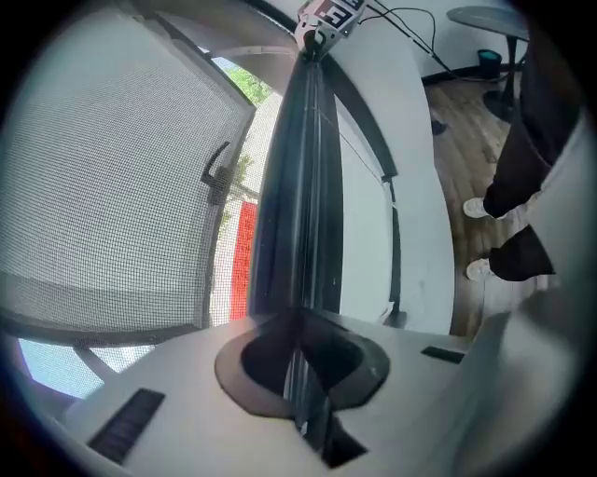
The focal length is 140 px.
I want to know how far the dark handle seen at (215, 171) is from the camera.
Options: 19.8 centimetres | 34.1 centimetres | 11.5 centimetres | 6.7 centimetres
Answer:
34.1 centimetres
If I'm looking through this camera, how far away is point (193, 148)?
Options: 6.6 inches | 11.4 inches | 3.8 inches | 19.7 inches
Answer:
11.4 inches
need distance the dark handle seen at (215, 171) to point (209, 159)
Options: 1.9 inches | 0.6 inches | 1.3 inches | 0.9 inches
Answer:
1.9 inches
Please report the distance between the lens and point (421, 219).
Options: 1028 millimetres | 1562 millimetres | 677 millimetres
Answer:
677 millimetres
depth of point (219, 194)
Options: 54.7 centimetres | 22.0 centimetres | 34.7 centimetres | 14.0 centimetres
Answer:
34.7 centimetres
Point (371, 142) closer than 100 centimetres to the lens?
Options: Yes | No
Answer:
Yes
